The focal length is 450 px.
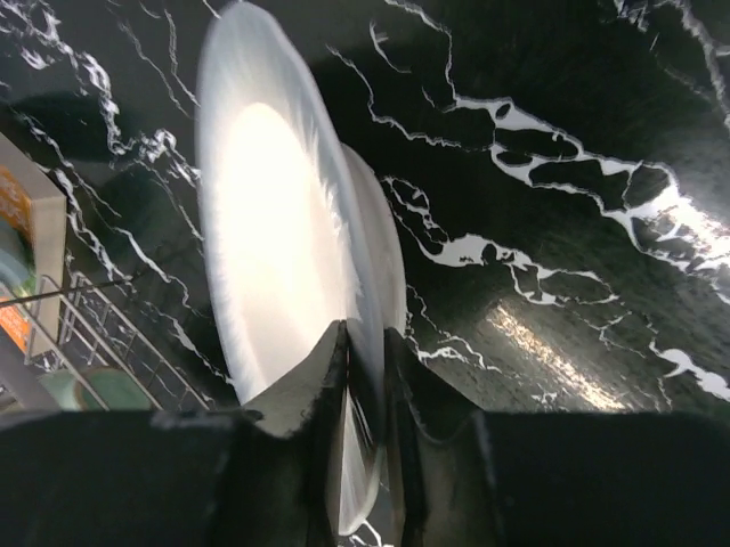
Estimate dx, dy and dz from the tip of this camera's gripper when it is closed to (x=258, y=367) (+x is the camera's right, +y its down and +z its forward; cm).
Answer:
(-5.9, 3.0, 9.6)

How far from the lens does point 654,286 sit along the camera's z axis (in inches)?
6.97

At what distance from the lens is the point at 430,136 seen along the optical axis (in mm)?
202

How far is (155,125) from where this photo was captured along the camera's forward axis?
287 millimetres

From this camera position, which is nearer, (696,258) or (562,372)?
(696,258)

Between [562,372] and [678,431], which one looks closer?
[678,431]

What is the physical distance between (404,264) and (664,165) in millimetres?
118

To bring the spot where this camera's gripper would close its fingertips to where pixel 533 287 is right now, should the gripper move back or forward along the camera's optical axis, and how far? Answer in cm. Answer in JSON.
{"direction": "forward", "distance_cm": 5.2}

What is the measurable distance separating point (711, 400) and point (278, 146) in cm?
21.5

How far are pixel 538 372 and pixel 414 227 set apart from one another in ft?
0.30

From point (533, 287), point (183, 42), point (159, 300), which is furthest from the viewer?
point (159, 300)

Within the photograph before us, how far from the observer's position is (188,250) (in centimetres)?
31.0

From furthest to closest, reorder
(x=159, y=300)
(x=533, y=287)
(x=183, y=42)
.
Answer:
(x=159, y=300)
(x=183, y=42)
(x=533, y=287)

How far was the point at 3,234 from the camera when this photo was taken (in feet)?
1.14

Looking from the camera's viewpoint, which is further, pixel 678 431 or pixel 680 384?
pixel 680 384

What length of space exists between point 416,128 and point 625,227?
0.10 meters

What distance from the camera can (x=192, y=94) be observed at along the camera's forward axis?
0.26 meters

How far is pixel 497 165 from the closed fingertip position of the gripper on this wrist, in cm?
9.8

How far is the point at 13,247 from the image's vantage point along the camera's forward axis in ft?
1.16

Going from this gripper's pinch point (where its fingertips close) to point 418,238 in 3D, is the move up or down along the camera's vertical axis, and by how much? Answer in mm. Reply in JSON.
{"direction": "up", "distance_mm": 39}

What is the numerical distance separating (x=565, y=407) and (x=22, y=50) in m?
0.44

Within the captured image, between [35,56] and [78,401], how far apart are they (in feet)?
0.83

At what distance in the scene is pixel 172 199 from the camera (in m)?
0.30

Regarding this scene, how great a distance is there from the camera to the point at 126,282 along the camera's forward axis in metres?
0.36

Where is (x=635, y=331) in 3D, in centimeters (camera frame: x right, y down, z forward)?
(11.2, 2.2, 18.6)

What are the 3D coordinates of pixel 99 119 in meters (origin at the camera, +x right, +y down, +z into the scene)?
(-0.191, -0.113, 0.313)

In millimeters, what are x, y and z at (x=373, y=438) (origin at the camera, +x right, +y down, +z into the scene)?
(1, 46, 128)
